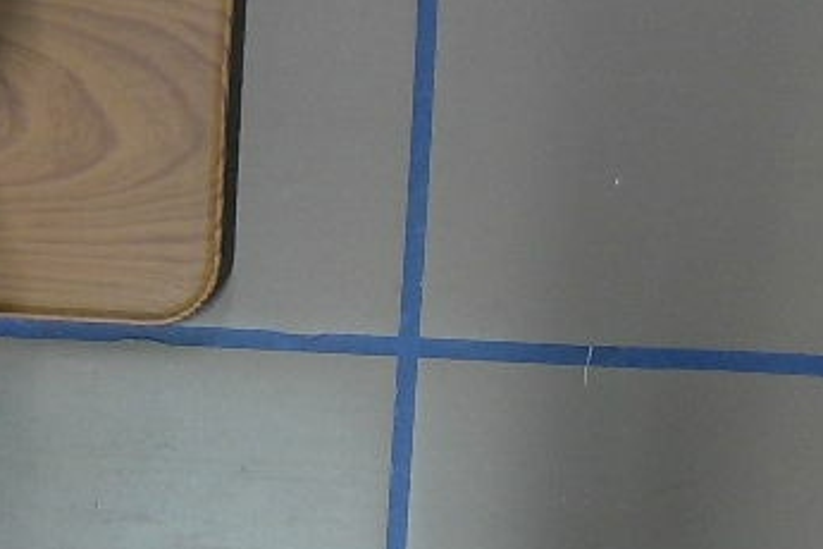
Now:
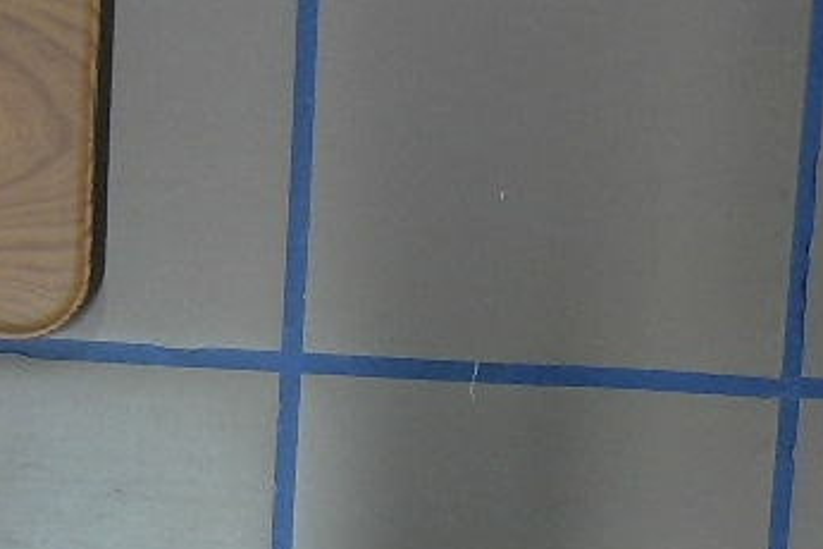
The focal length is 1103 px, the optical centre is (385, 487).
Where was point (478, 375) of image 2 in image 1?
[592, 359]
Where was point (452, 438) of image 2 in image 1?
[565, 420]
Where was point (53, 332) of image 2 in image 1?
[185, 319]
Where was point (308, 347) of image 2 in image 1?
[425, 332]
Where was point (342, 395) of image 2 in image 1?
[458, 378]
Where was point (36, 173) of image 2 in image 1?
[172, 170]
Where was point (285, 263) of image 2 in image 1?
[403, 252]
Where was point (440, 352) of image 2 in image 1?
[554, 336]
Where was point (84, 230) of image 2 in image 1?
[215, 223]
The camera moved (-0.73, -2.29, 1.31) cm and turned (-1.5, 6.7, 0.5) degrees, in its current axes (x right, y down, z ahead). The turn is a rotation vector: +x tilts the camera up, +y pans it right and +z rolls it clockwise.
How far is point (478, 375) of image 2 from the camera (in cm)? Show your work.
In image 1: (592, 359)
Lens distortion: small
Without the rotation = (592, 359) rotated by (1.5, -6.7, -0.5) degrees = (460, 331)
Shift in y = 331 - 375 = -44 px
Pixels from centre = 331 - 487 = -156 px
Depth = (focal length · move down - pixels from centre · move ahead) / shift = (1103 · (-2.29) - (-156) · 1.31) / (-44) = (-2525.87 - (-204.36)) / (-44) = -2321.51 / (-44) = 52.8 cm
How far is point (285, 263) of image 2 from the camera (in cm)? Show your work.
In image 1: (403, 252)
Lens distortion: small
Without the rotation = (403, 252) rotated by (1.5, -6.7, -0.5) degrees = (271, 221)
Shift in y = 221 - 263 = -42 px
Pixels from centre = 221 - 487 = -266 px
Depth = (focal length · move down - pixels from centre · move ahead) / shift = (1103 · (-2.29) - (-266) · 1.31) / (-42) = (-2525.87 - (-348.46)) / (-42) = -2177.41 / (-42) = 51.8 cm
